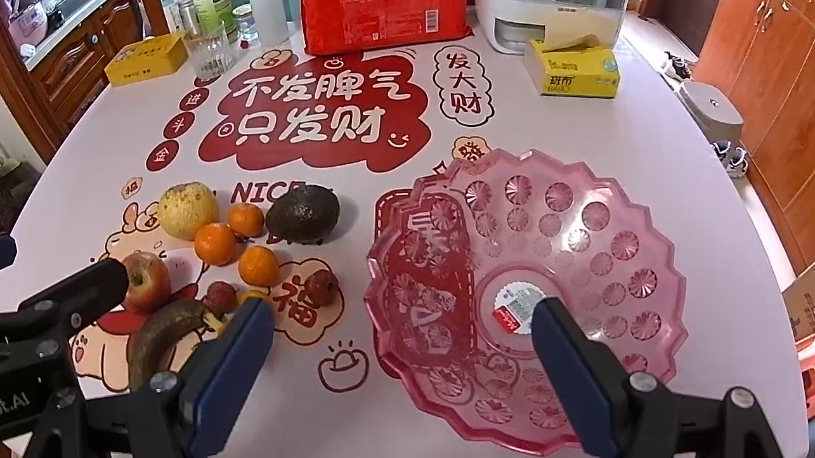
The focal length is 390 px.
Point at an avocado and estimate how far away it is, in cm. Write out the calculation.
Position in the image: (304, 215)
Opposite edges: (302, 186), (302, 243)
Size in the image = 243 - 186 = 57 px
Actual size ≈ 5.6 cm
Depth = focal length * actual size / size in the image = 390 * 5.6 / 57 = 38.3 cm
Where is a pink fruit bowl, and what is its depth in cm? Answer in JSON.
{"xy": [497, 233], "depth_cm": 37.1}
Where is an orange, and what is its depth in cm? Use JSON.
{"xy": [212, 242], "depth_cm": 35.3}
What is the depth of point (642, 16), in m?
2.513
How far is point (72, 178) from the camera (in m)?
0.467
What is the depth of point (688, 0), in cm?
206.9
